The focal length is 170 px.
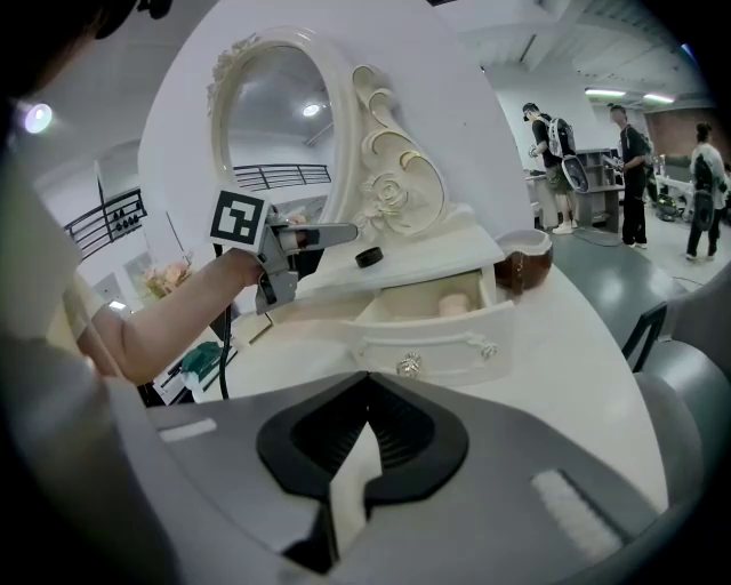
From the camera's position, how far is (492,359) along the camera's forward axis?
0.393 ft

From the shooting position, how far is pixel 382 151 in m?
0.240

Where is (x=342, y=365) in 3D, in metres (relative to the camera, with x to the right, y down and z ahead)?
(-0.038, 0.110, 0.235)

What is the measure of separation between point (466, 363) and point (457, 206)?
24.0 centimetres

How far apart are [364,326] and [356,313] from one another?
199mm

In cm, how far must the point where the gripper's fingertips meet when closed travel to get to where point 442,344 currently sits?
7.0

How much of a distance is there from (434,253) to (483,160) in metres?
0.191

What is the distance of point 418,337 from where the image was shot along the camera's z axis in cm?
13.6

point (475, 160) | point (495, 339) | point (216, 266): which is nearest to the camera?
point (495, 339)

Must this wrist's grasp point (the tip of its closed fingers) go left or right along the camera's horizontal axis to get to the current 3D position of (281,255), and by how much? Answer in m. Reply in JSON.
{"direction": "left", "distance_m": 0.096}

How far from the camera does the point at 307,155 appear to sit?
182.39 inches

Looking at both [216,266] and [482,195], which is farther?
[482,195]

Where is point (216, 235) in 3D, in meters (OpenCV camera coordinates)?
(-0.159, -0.055, 0.142)

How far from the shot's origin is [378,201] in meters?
0.284

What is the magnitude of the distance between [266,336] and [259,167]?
5.520m

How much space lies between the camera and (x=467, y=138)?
0.676 feet

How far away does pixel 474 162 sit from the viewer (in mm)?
220

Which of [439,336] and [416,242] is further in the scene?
[416,242]

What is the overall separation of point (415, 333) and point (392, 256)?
175mm

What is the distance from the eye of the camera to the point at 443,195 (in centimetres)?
23.8

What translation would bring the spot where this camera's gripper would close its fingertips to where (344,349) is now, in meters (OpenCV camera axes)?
(-0.032, 0.045, 0.162)

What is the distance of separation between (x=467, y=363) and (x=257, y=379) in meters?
0.346

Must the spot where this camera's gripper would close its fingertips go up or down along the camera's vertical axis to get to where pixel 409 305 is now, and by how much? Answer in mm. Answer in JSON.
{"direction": "up", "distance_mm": 28}

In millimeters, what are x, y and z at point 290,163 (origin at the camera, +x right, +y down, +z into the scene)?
(-2353, -3768, 4291)

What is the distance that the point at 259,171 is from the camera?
12.473ft

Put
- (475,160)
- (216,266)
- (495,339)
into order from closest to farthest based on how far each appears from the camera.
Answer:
(495,339) → (216,266) → (475,160)
